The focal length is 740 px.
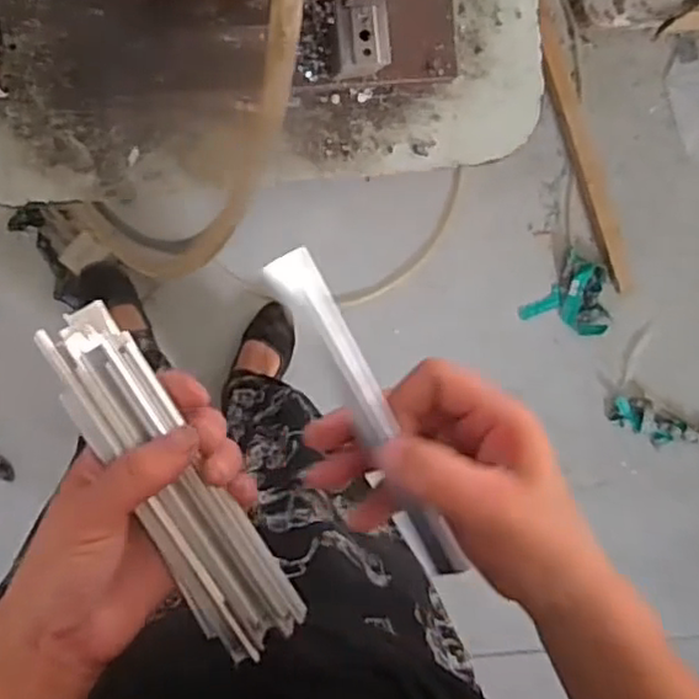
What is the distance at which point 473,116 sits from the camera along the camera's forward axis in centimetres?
52.1

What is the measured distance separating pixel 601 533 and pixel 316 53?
1.419 meters

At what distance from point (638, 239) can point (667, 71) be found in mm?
343

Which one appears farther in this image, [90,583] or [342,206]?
[342,206]

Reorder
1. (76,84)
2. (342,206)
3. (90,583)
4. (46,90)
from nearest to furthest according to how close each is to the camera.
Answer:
(90,583) → (76,84) → (46,90) → (342,206)

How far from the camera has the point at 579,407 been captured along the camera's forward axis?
1.564m

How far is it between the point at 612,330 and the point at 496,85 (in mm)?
1106

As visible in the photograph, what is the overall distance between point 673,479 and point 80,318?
5.003 ft

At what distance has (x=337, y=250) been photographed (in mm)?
1415

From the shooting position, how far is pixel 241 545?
1.262ft

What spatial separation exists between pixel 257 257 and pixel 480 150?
0.869 m

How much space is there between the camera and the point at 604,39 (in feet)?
4.761

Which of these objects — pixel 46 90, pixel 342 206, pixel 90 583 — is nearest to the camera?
pixel 90 583

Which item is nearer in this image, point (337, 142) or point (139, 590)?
point (139, 590)

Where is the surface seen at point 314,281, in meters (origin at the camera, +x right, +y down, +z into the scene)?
(-0.016, -0.032, 0.334)

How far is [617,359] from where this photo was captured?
154.5 cm

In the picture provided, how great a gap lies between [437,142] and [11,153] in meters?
0.293

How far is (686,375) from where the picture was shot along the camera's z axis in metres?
1.577

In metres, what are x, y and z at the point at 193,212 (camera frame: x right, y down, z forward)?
(-0.279, -0.250, 1.297)

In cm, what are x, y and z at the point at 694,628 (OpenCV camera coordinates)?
(72.1, 56.7, 171.0)

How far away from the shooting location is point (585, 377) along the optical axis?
154.3cm

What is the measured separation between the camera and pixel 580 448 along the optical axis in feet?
5.210
